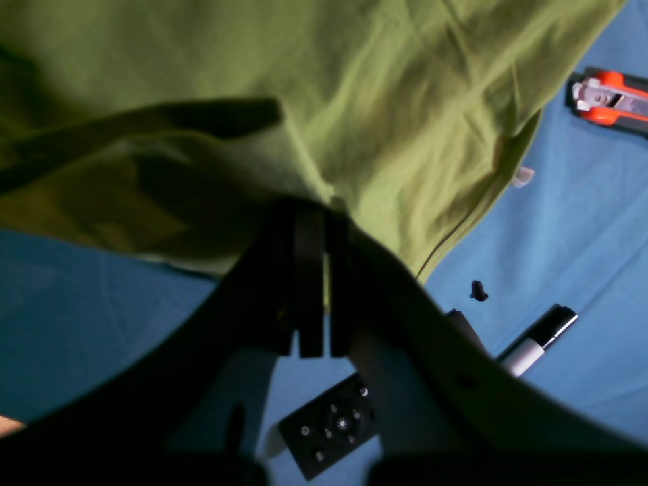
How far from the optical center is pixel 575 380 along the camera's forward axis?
14.65 inches

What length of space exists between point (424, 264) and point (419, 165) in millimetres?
65

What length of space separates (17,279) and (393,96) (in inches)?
7.59

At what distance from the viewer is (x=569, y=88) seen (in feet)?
0.762

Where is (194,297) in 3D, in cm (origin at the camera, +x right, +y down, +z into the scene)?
(-6.8, 2.8, 19.3)

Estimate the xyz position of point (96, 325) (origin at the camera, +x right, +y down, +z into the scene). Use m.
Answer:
(-0.110, 0.040, 0.178)

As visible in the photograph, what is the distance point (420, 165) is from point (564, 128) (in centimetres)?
11.1

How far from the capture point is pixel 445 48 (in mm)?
186

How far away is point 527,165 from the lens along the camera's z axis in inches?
9.57

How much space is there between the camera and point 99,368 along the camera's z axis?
18.6cm

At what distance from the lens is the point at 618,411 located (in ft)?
1.434

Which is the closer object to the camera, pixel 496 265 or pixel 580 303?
pixel 496 265

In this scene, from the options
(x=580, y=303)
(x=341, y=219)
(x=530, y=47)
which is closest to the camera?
(x=341, y=219)

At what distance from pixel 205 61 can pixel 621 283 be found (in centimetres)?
38.7

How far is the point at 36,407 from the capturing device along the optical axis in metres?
0.180

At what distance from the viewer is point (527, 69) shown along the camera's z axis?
0.207m

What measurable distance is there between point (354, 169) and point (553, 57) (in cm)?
12.8

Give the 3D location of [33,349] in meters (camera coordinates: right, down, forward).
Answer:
(-0.136, 0.050, 0.170)

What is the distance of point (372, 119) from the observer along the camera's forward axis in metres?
0.189

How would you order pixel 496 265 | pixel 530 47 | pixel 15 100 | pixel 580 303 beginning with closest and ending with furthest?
pixel 15 100
pixel 530 47
pixel 496 265
pixel 580 303

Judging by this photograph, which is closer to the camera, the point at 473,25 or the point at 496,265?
the point at 473,25

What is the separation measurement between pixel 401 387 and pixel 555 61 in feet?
0.716
